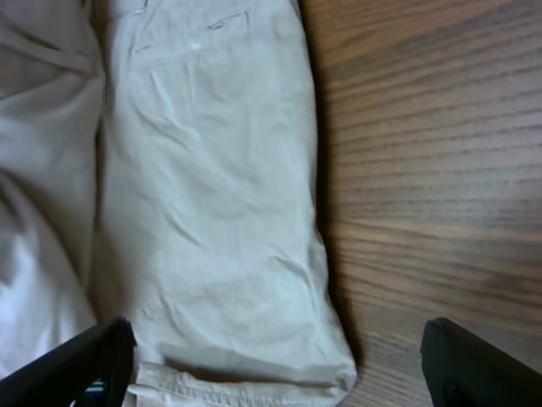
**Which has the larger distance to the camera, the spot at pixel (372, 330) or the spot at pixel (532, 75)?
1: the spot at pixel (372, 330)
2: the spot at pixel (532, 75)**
1

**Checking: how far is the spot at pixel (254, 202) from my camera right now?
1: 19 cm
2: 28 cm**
2

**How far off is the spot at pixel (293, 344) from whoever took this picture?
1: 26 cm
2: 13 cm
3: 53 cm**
1

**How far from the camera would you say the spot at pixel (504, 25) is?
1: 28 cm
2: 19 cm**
2

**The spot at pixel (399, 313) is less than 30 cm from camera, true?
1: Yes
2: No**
1

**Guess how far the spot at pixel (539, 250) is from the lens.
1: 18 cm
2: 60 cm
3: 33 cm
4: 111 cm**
1

